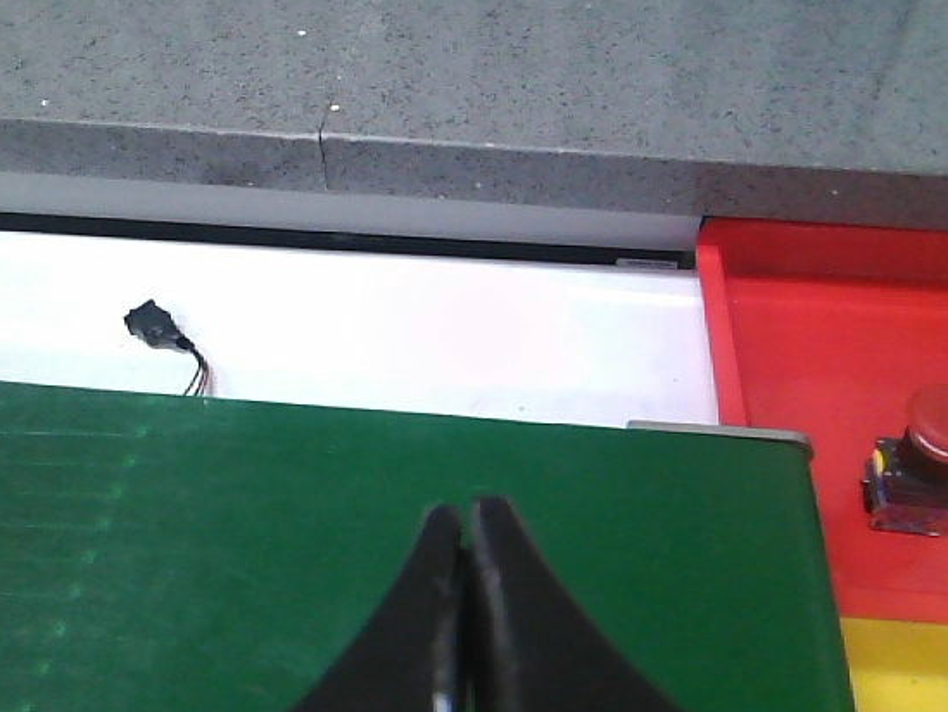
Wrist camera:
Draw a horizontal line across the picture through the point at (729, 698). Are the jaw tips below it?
No.
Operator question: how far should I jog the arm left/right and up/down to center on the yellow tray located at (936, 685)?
197 millimeters to the right and 191 millimeters down.
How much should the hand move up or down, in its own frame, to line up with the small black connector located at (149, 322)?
It's 94 millimeters down in the gripper's frame.
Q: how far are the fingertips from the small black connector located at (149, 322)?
I estimate 421 millimeters.
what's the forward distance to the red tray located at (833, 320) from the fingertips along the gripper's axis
Close to 365 millimeters.
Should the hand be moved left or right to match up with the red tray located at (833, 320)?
That's right.
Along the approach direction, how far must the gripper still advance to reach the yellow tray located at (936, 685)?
Roughly 182 millimeters ahead of the tips.
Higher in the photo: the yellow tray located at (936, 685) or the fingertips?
In the photo, the fingertips appear higher than the yellow tray located at (936, 685).
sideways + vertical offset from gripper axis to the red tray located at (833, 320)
You'd move 215 millimeters to the right and 93 millimeters down.
